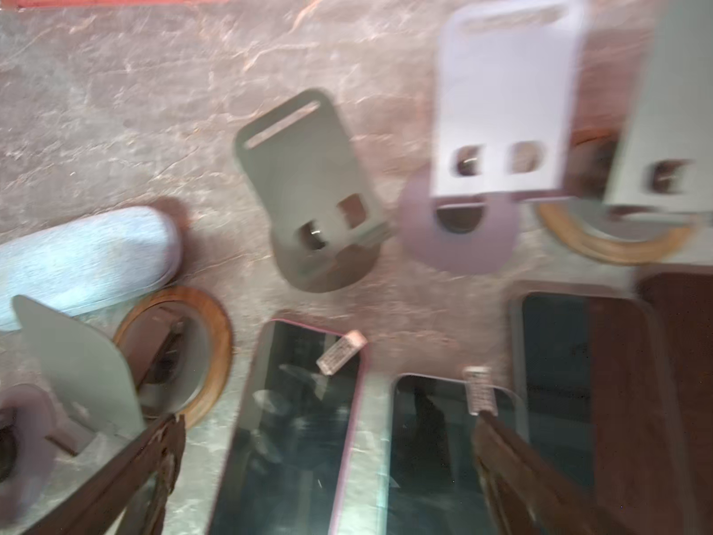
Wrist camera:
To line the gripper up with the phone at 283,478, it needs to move 0.02 meters to the left.
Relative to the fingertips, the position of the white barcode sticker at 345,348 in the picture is higher.
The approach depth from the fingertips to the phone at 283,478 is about 0.04 meters.
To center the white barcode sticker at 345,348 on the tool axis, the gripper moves 0.02 meters to the right and 0.05 meters down.
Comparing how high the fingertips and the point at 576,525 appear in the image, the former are higher.
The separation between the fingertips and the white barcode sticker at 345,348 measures 0.11 meters.
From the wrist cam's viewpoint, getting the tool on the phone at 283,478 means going down.
